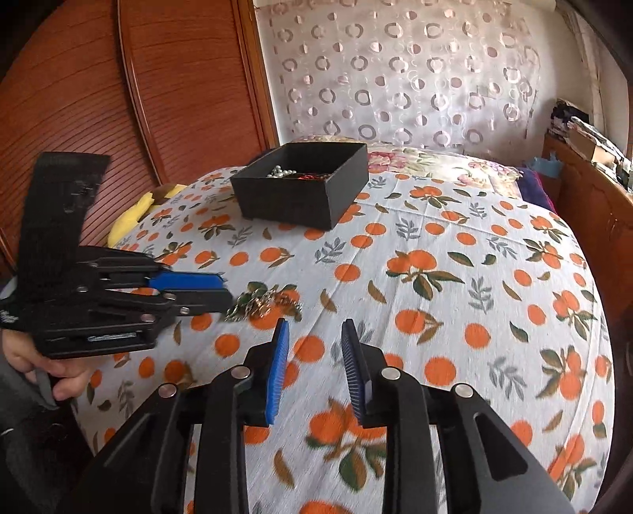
Q: What depth does the camera see the spot at (189, 214) at, in centimeters? A rough figure will do. Leave out the unit.
A: 34
Q: What depth does the camera see the spot at (281, 120) at, in centimeters? A rough figure will do. Leave out the unit.
A: 208
Q: What depth does the camera see the spot at (138, 215) at, in centimeters? A rough figure will do. Leave out the unit.
A: 52
Q: What depth does the camera see the spot at (326, 139) at, in centimeters? A rough figure will do. Leave out the unit.
A: 132
